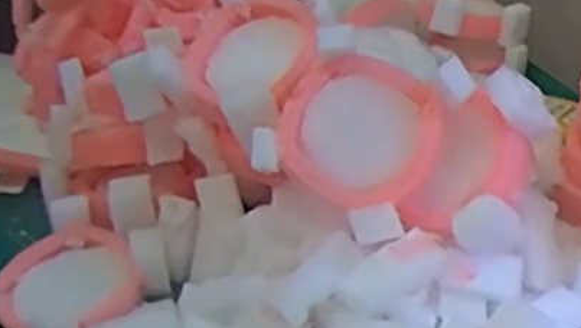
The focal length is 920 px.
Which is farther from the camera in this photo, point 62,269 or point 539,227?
point 62,269

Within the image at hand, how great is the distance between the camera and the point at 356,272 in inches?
21.40

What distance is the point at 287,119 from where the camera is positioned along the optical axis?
22.39 inches

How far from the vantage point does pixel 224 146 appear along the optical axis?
69.1 cm

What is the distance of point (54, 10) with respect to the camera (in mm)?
878

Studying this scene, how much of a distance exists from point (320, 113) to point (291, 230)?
7.9cm

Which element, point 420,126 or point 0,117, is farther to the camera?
point 0,117

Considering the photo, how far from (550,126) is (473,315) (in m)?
0.132

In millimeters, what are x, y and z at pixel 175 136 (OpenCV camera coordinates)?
(-85, -21, 695)

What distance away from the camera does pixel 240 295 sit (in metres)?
0.595

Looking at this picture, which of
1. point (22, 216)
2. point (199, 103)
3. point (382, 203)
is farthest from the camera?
point (22, 216)

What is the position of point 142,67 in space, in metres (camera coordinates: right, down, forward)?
(-0.104, -0.068, 0.655)

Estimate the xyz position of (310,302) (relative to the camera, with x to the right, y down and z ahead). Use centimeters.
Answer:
(1.2, 8.2, 55.3)

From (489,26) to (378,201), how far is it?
423 millimetres

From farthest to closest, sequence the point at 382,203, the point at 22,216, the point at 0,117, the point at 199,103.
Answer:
the point at 0,117
the point at 22,216
the point at 199,103
the point at 382,203

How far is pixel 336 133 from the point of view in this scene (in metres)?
0.594

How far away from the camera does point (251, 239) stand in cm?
64.5

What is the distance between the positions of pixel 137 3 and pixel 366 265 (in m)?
0.428

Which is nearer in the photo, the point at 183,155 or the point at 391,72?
the point at 391,72

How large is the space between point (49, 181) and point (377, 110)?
0.309 metres

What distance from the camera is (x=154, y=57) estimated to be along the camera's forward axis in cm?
64.4

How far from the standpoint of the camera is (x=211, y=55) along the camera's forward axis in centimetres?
69.7

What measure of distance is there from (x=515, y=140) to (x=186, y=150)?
0.257 metres
